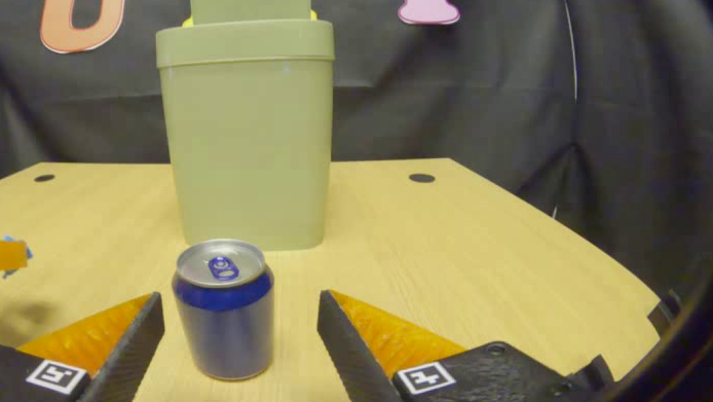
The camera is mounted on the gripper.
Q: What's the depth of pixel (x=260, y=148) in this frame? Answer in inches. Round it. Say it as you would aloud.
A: thirteen inches
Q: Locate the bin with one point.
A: (x=247, y=135)
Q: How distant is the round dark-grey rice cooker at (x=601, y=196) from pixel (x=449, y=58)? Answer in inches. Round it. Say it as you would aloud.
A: no round dark-grey rice cooker in this image
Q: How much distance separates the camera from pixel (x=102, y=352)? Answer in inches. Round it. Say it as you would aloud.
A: three inches
